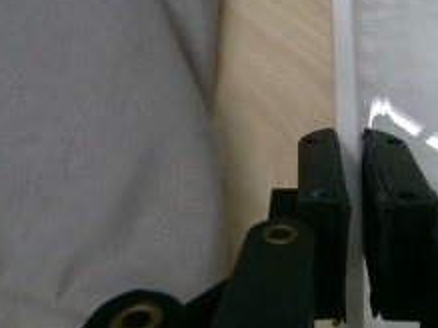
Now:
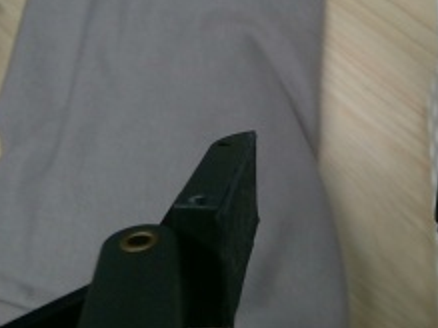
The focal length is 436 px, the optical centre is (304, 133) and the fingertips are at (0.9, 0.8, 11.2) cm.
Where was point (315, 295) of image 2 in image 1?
[180, 238]
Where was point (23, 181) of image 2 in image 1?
out of view
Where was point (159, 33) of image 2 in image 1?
out of view
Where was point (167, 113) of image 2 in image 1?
[12, 37]
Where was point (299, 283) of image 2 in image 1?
[165, 227]
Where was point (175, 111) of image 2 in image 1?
[22, 34]
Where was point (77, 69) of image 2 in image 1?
out of view
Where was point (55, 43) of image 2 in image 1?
out of view
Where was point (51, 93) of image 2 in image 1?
out of view
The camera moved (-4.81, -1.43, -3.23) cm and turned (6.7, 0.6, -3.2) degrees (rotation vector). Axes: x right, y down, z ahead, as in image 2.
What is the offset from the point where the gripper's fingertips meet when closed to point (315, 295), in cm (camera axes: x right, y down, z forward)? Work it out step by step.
Same point in image 1: (180, 238)
Lens distortion: small
Corrected for the turn = (180, 238) rotated by (-6.7, -0.6, 3.2) degrees = (163, 287)
Shift in x = 163 - 315 = -152 px
Pixels from centre = 163 - 304 = -141 px
Depth = (focal length * move right - pixels from centre * move ahead) / shift = (436 * (-4.81) - (-141) * (-3.23)) / (-152) = (-2097.16 - 455.43) / (-152) = -2552.59 / (-152) = 16.8 cm
Right of the camera = (x - centre x) * depth / focal length = (315 - 304) * 16.8 / 436 = 0.4 cm
Down from the camera = (y - centre y) * depth / focal length = (295 - 133) * 16.8 / 436 = 6.2 cm
Offset = (right, down, depth) - fingertips = (0.4, 6.2, 16.8) - (0.9, 0.8, 11.2) = (-0.5, 5.4, 5.6) cm
Between the fingers? no
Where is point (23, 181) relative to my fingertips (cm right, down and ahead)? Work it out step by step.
Same point in image 1: out of view, so can't triangulate
Depth ~ 19.0 cm
Right of the camera ~ -12.4 cm
Down from the camera ~ 2.1 cm
Offset = (right, down, depth) - fingertips = (-12.4, 2.1, 19.0) - (0.9, 0.8, 11.2) = (-13.3, 1.3, 7.8) cm
Between the fingers? no
